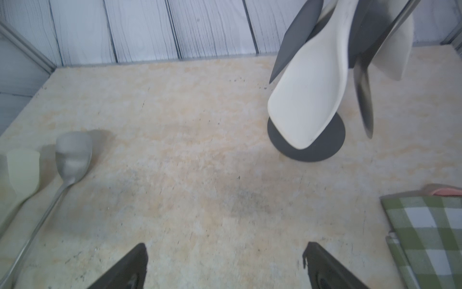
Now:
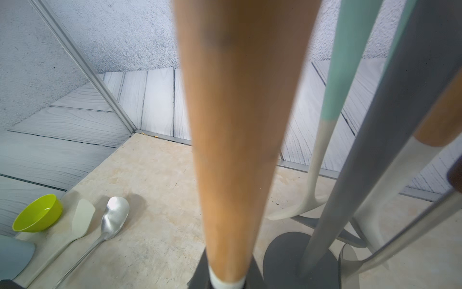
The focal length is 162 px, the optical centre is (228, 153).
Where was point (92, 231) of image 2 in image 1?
[48, 183]
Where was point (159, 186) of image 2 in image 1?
[122, 112]
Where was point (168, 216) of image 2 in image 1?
[147, 136]
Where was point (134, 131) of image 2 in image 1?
[53, 69]
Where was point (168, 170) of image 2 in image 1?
[126, 95]
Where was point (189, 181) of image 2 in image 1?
[158, 97]
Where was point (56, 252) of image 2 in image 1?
[3, 221]
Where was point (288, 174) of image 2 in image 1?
[268, 60]
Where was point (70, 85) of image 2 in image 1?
out of view
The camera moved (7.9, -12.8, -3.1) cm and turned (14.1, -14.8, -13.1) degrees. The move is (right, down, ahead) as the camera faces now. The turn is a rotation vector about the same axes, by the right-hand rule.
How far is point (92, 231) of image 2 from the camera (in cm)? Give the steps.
Match in image 1: (48, 183)
Lens distortion: small, but non-square pixels can throw off triangulation
Depth by eye ≈ 45.6 cm
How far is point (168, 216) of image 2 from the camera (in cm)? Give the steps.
Match in image 1: (147, 136)
Lens distortion: small, but non-square pixels can throw off triangulation
Depth by eye ≈ 43.2 cm
